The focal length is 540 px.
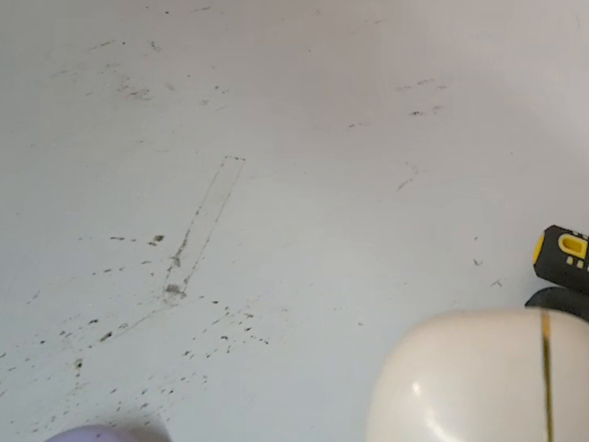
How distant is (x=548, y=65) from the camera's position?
14.29 inches

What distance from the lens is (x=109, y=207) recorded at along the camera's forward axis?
1.132 feet

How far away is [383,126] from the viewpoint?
350 millimetres

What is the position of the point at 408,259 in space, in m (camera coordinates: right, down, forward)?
(0.061, 0.020, 0.293)

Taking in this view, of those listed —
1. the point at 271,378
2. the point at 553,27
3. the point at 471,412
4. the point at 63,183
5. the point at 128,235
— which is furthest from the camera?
the point at 553,27

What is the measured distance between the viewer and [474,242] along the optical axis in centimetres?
29.1

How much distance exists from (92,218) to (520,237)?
22.8 cm

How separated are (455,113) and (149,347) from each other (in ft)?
0.69

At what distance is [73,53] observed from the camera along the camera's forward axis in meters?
0.42

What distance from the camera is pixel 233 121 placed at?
370mm

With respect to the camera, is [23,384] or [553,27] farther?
[553,27]

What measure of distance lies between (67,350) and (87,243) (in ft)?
0.18

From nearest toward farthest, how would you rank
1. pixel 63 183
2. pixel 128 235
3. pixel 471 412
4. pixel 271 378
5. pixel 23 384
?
pixel 471 412
pixel 271 378
pixel 23 384
pixel 128 235
pixel 63 183

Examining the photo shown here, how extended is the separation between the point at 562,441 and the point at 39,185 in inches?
13.20

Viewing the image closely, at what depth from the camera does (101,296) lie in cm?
31.4

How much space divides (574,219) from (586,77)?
0.13 metres

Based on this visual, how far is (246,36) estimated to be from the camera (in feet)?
1.37

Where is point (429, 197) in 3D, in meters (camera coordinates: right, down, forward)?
(0.078, -0.013, 0.314)

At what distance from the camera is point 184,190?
34.4 centimetres

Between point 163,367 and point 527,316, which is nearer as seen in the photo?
point 527,316

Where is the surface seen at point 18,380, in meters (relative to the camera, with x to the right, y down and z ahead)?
(-0.108, 0.062, 0.298)

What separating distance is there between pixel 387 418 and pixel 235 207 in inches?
9.88

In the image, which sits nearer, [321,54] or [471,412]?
[471,412]
